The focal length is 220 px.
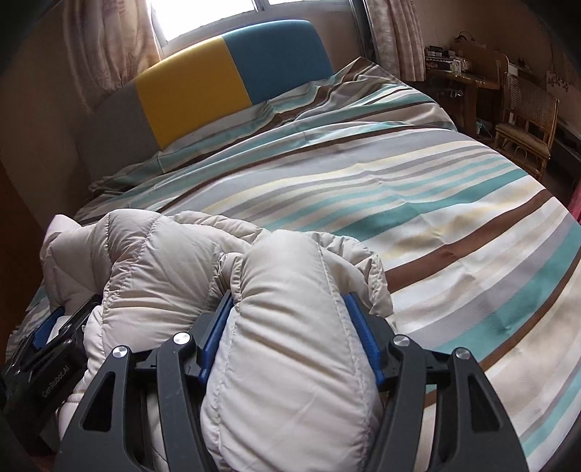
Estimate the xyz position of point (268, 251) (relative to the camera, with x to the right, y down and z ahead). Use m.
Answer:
(-0.012, 0.003, 0.113)

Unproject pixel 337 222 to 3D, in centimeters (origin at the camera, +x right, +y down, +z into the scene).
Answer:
(4.1, -2.0, 19.9)

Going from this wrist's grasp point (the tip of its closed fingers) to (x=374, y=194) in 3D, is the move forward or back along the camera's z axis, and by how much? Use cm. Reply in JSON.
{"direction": "forward", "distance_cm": 8.0}

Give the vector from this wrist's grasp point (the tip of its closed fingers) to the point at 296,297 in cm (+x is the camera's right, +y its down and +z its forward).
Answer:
(0.1, -1.5, -4.1)

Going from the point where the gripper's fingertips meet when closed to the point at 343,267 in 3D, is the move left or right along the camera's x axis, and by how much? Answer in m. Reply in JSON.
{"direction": "right", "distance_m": 0.026}

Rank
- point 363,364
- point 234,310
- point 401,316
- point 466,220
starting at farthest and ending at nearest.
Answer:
point 466,220, point 401,316, point 234,310, point 363,364

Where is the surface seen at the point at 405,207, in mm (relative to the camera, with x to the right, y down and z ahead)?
(107, -35, 189)

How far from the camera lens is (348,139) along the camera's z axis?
29.5cm

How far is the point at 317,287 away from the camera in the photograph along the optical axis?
0.10 metres

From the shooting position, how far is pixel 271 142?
45.9cm

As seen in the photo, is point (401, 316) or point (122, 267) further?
point (401, 316)

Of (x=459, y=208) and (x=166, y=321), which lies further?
(x=459, y=208)

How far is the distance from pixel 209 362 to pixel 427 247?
169 millimetres

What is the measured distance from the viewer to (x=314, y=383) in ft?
0.20

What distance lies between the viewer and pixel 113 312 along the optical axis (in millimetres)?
91

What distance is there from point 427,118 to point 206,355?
656 mm

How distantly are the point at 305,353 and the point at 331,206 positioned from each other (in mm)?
163

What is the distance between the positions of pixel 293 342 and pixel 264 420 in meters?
0.03

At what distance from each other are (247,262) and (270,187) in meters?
0.15

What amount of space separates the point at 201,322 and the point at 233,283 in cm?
3.0

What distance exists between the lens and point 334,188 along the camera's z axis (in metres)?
0.23

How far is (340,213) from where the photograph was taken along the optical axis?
8.02 inches

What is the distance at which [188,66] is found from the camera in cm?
56.4

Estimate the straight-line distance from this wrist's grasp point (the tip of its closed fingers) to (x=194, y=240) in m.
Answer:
0.07

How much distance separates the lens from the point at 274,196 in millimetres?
236

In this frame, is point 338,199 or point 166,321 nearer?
point 166,321

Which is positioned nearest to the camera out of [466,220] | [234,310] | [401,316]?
[234,310]
